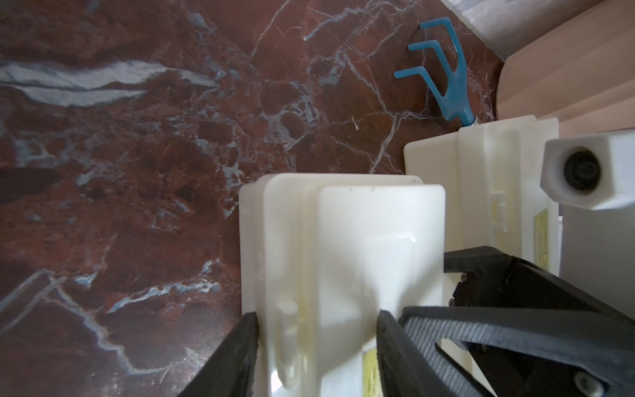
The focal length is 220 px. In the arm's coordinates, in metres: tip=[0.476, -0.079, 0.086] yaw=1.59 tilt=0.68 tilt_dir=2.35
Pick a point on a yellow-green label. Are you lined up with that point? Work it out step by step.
Yellow-green label: at (541, 225)
Going straight down, the gripper lands at: (316, 323)
Offset right in the picture ≈ 0.206 m
Offset up in the picture ≈ 0.026 m
Picture right, in the arm's axes = (cos(yaw), sin(yaw)) = (cos(1.59), sin(1.59)) = (-0.019, 1.000)
Picture up, in the arm's axes = (-sin(yaw), cos(yaw)) = (-1.000, -0.019)
Move = offset right × picture right + offset up × picture up = 0.206 × (-0.019, 1.000) + 0.026 × (-1.000, -0.019) = (-0.030, 0.206) m
Goal = tip + move = (0.476, -0.079) + (-0.030, 0.206) = (0.446, 0.127) m
Distance to move = √((-0.030)² + 0.206²) = 0.208 m
Lined up (within 0.02 m)? 0.208 ≥ 0.02, so no
